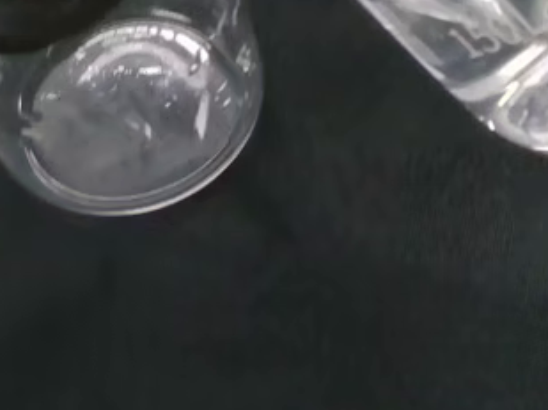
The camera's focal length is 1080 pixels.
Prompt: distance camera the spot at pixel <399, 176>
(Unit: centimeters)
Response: 23.7 centimeters

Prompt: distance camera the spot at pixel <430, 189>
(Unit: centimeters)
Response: 23.5 centimeters

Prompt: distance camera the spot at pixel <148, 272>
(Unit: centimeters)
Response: 23.4 centimeters

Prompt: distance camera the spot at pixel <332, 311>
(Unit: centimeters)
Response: 22.4 centimeters

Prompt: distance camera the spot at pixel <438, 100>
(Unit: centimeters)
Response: 24.5 centimeters

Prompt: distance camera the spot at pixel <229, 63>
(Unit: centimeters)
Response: 25.7 centimeters

